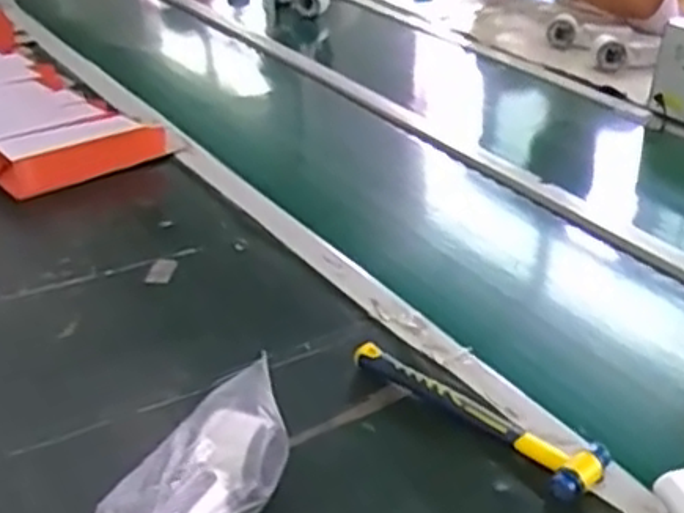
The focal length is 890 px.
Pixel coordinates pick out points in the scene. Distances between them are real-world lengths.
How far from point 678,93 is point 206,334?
0.857m

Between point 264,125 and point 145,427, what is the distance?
99.6 centimetres

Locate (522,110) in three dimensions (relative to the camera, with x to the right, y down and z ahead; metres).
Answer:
(0.445, -0.357, 2.171)

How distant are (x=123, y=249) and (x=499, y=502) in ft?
1.761

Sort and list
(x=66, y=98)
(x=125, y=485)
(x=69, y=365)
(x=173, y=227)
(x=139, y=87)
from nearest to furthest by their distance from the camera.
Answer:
(x=125, y=485)
(x=69, y=365)
(x=173, y=227)
(x=66, y=98)
(x=139, y=87)

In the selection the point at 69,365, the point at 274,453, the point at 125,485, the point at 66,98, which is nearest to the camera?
the point at 125,485

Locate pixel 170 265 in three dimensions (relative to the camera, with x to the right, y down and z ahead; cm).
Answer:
(-18.4, 1.0, 97.9)

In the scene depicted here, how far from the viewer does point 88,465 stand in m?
0.715

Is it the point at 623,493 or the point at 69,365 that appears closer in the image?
the point at 623,493

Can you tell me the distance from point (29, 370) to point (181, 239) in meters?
0.258

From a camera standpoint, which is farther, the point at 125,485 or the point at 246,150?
the point at 246,150

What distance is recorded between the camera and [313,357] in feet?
2.739

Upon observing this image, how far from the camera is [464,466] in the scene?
0.695 meters

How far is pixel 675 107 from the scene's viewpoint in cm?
134.3

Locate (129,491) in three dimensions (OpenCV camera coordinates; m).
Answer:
(-0.142, 0.158, 0.602)

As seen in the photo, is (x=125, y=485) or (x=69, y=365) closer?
(x=125, y=485)

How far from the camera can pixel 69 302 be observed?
92.2 centimetres

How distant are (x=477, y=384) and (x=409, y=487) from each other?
15.6cm

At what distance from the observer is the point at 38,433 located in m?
0.737

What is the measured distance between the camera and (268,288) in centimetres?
93.7

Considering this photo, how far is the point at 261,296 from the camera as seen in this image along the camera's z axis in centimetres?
92.1

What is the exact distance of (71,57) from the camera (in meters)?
1.585
